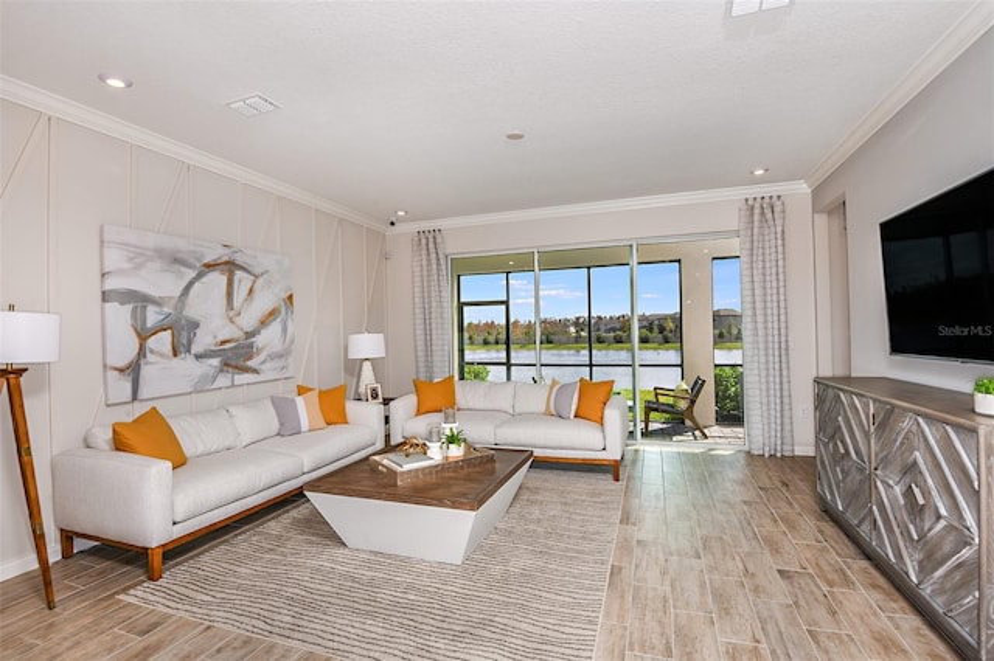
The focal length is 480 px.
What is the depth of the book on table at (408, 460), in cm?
312.1
